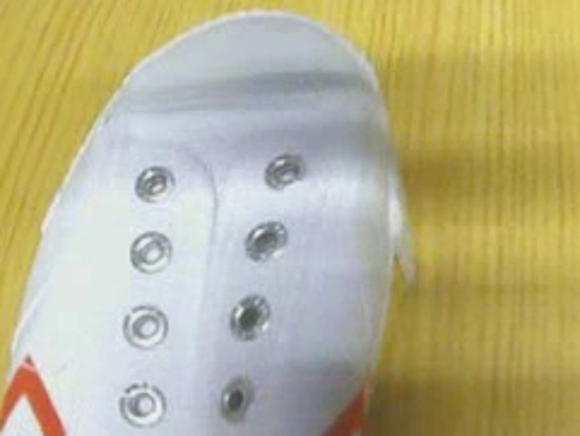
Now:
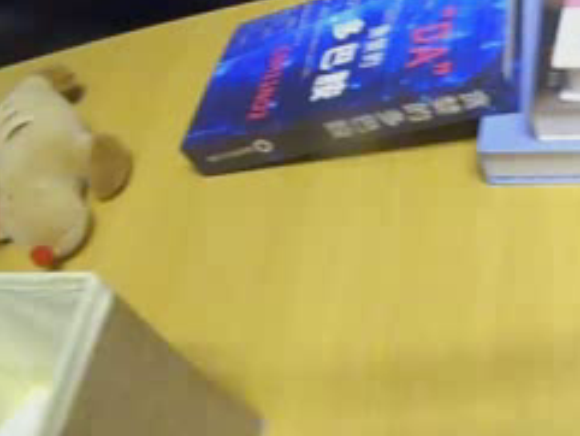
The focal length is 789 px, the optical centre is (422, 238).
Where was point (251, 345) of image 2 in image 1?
out of view
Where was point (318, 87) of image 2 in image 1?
out of view
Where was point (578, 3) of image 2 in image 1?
out of view
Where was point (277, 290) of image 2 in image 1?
out of view
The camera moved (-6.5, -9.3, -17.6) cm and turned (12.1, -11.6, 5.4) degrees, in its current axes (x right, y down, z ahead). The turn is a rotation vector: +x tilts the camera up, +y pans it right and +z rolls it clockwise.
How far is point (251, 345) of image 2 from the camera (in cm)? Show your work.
Match in image 1: out of view, so can't triangulate
Depth by eye: about 49.7 cm
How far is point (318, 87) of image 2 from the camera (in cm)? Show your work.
Match in image 1: out of view, so can't triangulate
Depth by eye: about 56.4 cm
